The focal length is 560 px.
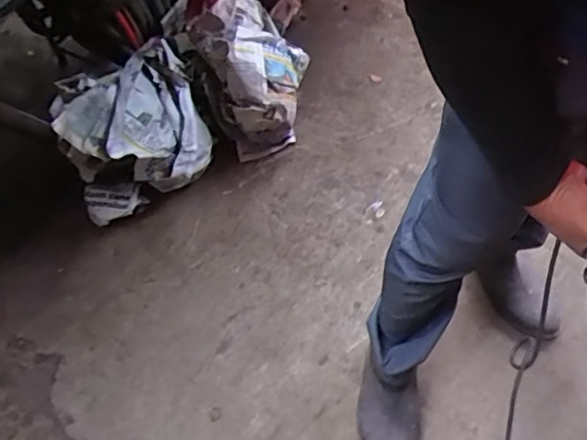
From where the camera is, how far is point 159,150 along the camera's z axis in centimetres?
109.2

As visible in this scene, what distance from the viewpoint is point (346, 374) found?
103.7cm

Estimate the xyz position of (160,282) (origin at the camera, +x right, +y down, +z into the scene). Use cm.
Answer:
(-27.0, 12.8, 115.0)

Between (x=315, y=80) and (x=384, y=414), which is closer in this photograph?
(x=384, y=414)

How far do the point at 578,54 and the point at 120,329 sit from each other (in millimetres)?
932

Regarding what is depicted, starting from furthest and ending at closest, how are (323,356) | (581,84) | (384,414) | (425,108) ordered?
(425,108), (323,356), (384,414), (581,84)

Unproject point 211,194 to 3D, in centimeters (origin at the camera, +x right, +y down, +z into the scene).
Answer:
(-17.8, -5.5, 121.8)

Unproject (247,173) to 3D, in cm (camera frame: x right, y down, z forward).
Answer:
(-10.3, -10.5, 125.3)

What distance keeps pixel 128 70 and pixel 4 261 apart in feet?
1.76

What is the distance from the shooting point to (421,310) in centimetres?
80.3

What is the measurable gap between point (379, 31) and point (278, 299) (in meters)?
0.78

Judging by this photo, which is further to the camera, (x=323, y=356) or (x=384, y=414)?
(x=323, y=356)

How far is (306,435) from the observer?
99.2 centimetres

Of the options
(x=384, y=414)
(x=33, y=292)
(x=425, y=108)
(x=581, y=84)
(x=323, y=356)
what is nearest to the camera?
(x=581, y=84)

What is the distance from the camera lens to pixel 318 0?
1428mm

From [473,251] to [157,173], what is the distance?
695 mm

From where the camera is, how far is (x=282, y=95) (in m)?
1.15

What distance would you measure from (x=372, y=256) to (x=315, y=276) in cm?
12.4

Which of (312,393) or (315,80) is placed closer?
(312,393)

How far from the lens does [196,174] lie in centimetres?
119.4

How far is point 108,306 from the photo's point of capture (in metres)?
1.12

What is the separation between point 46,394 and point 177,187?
1.543ft

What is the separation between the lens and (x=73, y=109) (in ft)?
3.50
